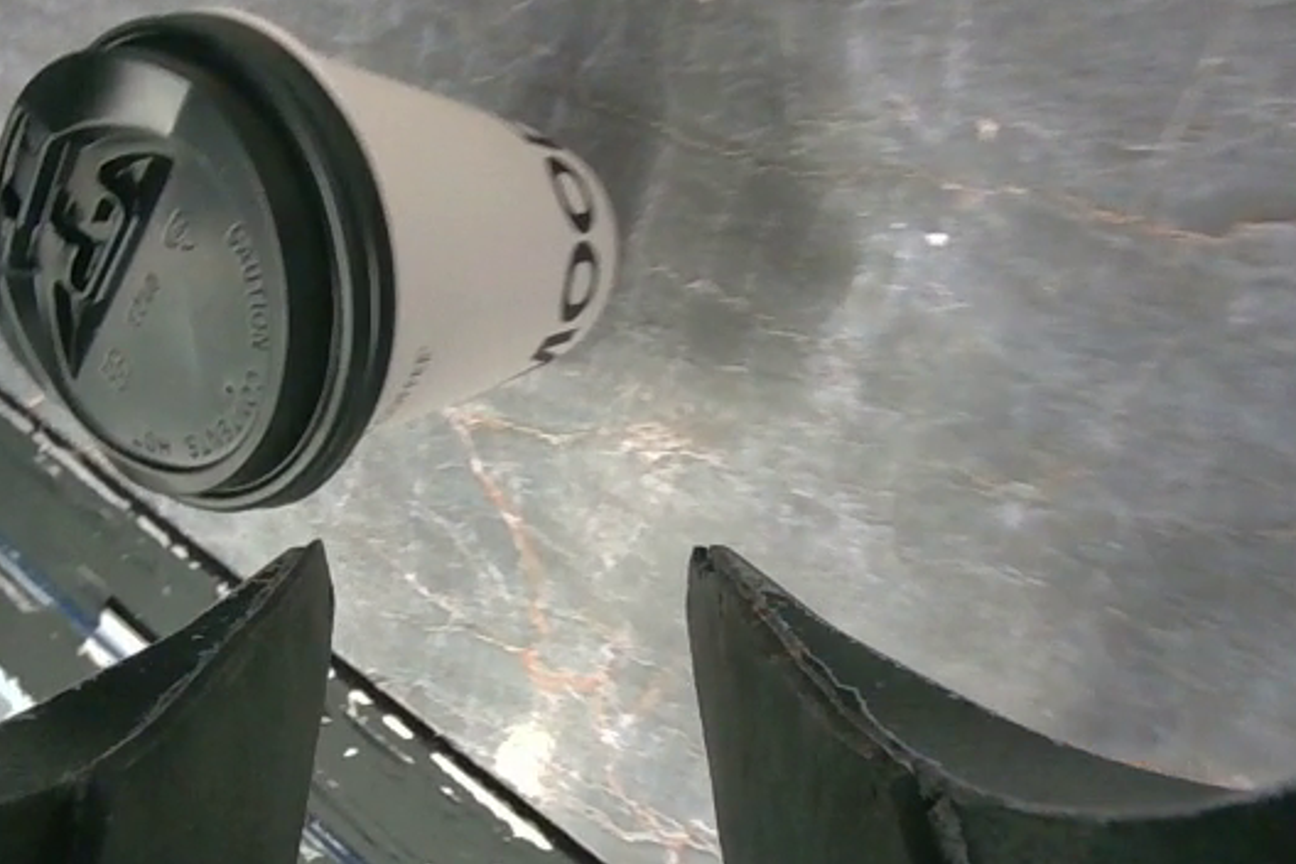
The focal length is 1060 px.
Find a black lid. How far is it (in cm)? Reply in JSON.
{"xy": [173, 276], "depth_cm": 17.9}
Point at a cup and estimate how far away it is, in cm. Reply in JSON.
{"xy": [303, 249], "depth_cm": 16.8}
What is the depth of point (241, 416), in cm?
18.0
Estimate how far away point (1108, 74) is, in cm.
20.7
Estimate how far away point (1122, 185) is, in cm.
20.9
